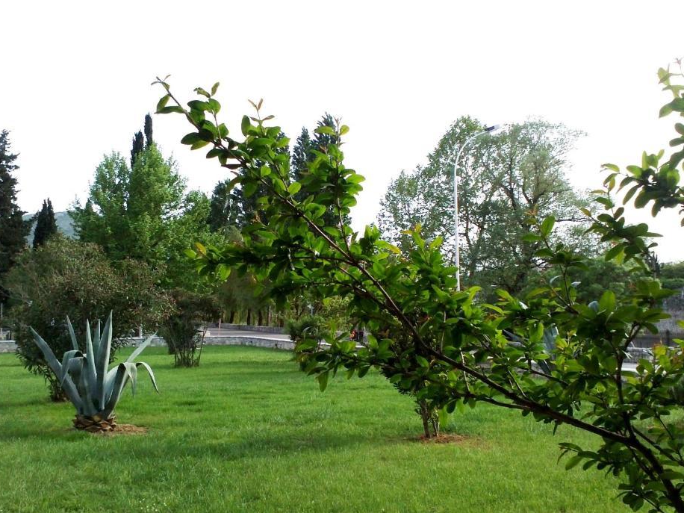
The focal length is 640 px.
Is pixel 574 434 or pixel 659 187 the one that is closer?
pixel 659 187

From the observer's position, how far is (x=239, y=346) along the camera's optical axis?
3157 cm

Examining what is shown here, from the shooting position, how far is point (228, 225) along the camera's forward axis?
170 ft

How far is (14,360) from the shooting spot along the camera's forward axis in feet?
81.5

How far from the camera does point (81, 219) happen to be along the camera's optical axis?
3948cm

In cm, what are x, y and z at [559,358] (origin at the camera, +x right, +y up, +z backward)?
(80, -37, -236)

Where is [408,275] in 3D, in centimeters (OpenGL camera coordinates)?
(23, -6, -219)

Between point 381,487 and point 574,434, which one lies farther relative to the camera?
point 574,434

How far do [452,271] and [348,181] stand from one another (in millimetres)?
429

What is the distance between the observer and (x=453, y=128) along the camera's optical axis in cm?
3059

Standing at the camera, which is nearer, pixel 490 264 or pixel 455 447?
pixel 455 447

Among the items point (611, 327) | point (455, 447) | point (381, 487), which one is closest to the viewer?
point (611, 327)

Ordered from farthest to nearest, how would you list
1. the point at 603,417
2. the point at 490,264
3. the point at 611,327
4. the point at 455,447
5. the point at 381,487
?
the point at 490,264
the point at 455,447
the point at 381,487
the point at 603,417
the point at 611,327

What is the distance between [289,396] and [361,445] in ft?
15.4

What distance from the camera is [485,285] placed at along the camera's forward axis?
2495 centimetres

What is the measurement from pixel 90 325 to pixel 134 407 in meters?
2.23

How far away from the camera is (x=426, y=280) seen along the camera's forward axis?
200cm

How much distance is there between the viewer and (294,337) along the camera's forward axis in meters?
19.5

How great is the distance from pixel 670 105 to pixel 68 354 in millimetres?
8372

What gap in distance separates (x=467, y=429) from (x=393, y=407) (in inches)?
86.0

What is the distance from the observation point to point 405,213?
3008 centimetres

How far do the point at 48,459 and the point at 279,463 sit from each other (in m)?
2.41

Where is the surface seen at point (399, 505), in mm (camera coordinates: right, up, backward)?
(426, -1856, -4744)
